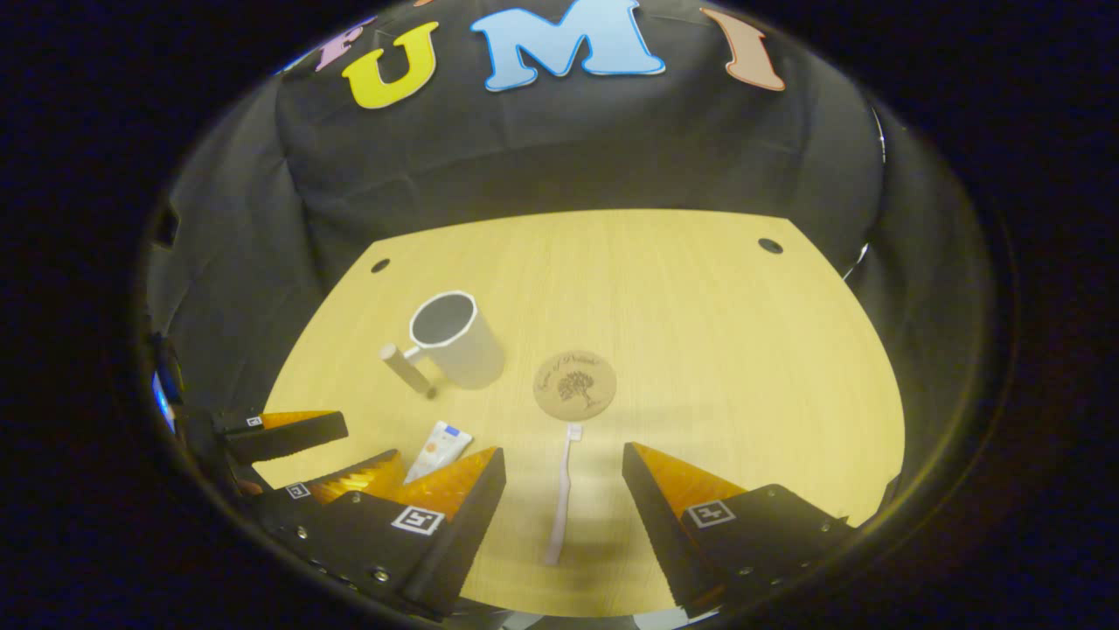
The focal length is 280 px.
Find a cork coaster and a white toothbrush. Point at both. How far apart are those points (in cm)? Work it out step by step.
Cork coaster: pixel (577, 381), depth ≈ 28.4 cm
White toothbrush: pixel (573, 427), depth ≈ 25.3 cm
Gap across the image ≈ 4.5 cm
Depth gap = 28.4 − 25.3 = 3.1 cm
Total distance = √(gap across the image² + depth gap²) = √(4.5² + 3.1²) = 5.5 cm
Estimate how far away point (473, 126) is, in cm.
43.0
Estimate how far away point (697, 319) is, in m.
0.322
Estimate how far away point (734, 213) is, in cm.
51.4
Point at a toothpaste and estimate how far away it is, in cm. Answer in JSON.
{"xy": [444, 444], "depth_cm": 23.4}
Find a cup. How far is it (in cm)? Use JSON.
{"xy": [441, 326], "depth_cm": 28.4}
